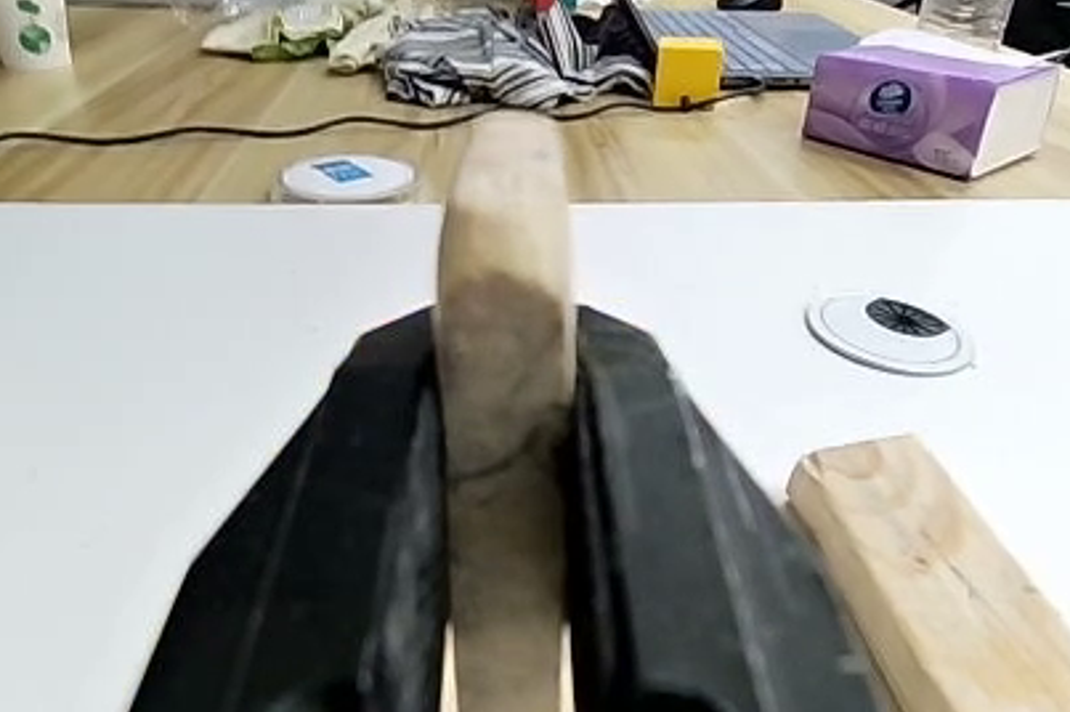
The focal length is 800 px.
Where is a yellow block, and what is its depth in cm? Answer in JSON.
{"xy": [688, 59], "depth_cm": 52.5}
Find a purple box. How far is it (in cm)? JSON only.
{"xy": [919, 99], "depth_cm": 43.4}
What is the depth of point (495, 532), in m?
0.075
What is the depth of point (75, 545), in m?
0.180
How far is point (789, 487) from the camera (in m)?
0.186
